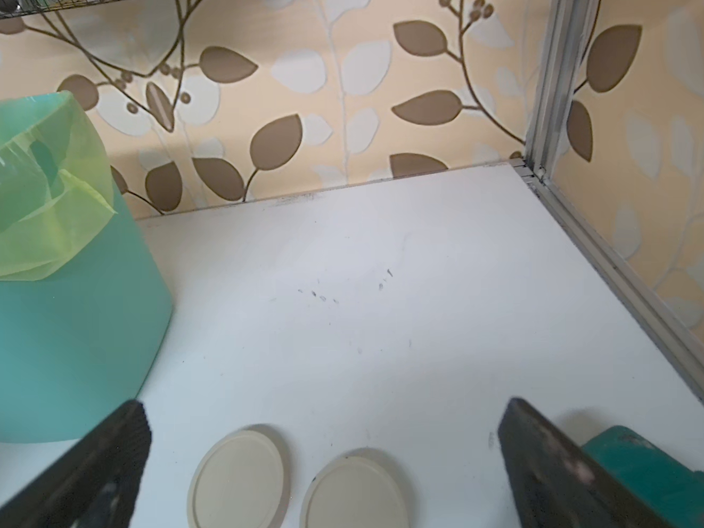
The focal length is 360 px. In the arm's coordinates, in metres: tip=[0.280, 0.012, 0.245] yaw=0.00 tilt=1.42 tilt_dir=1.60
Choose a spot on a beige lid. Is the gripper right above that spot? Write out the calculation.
Beige lid: pixel (354, 506)
Where the gripper would land: below the image
Gap right in the image ≈ -0.018 m
Gap up in the image ≈ 0.056 m
Image right, in the arm's axes = (cos(yaw), sin(yaw)) = (cos(0.00), sin(0.00)) = (1.000, 0.000)
Image up, in the arm's axes = (-sin(yaw), cos(yaw)) = (0.000, 1.000)
Move = gap right · image right + gap up · image up = -0.018 · (1.000, 0.000) + 0.056 · (0.000, 1.000) = (-0.018, 0.056) m
Goal = tip + move = (0.280, 0.012) + (-0.018, 0.056) = (0.262, 0.068) m
Length of the move = √((-0.018)² + 0.056²) = 0.059 m
Lined up (within 0.02 m)? 0.059 ≥ 0.02, so no
